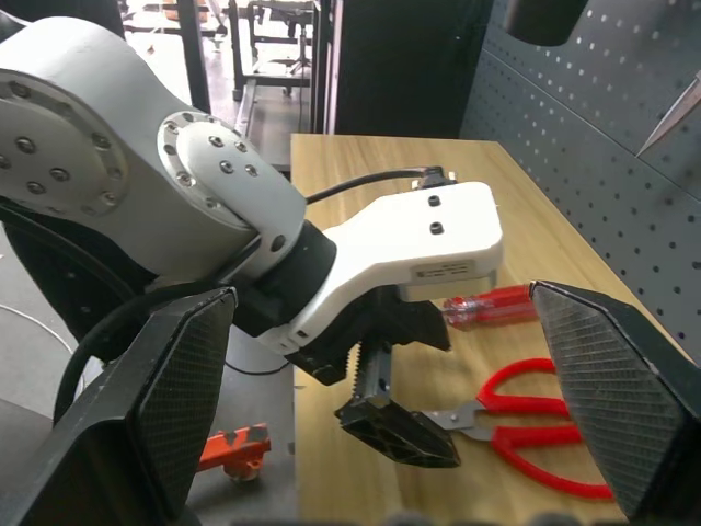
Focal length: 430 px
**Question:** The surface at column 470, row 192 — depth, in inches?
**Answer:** 6.9 inches

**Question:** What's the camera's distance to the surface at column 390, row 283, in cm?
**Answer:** 16.8 centimetres

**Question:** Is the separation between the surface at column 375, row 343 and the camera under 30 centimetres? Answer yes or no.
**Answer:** yes

